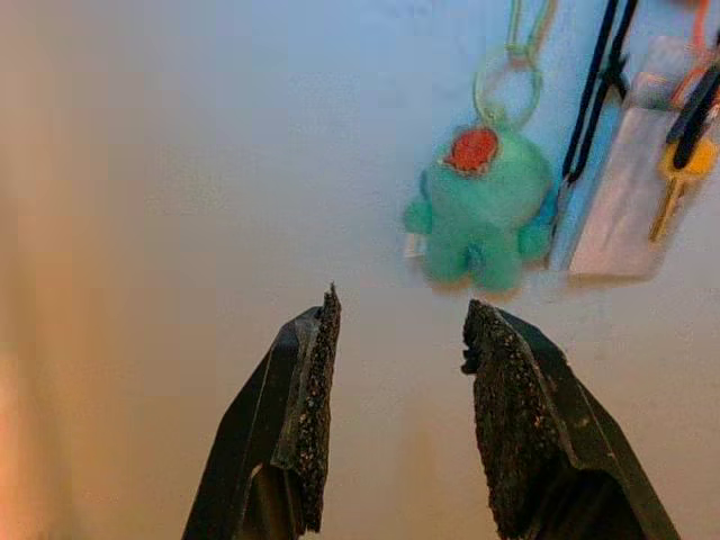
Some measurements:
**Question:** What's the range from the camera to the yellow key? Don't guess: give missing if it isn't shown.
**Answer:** 0.273 metres

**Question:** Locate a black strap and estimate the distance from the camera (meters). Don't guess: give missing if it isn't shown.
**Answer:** (x=595, y=91), 0.263 metres

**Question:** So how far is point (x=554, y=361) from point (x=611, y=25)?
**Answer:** 0.251 metres

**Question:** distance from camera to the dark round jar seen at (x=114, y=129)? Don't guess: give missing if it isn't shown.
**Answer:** missing

